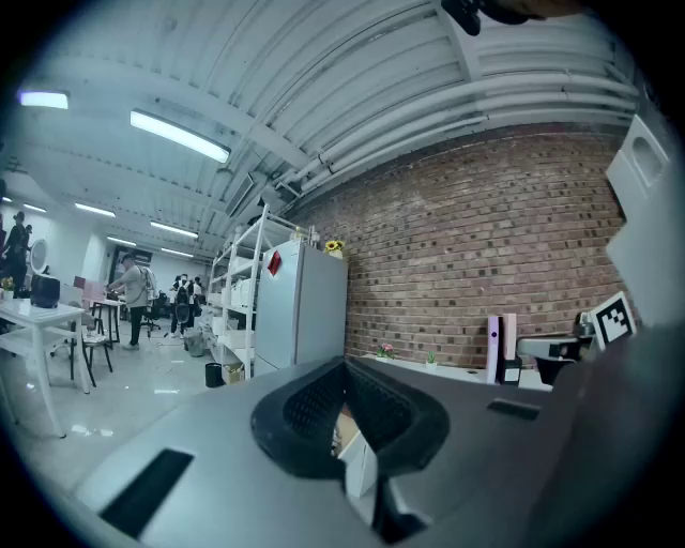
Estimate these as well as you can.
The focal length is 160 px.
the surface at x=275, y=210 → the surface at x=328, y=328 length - 2.232 metres
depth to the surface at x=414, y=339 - 1.033 metres
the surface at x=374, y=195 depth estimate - 1.490 metres
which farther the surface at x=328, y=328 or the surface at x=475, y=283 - the surface at x=328, y=328
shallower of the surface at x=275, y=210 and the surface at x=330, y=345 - the surface at x=330, y=345
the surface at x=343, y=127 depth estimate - 1.433 metres
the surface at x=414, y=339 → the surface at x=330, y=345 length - 0.626 metres
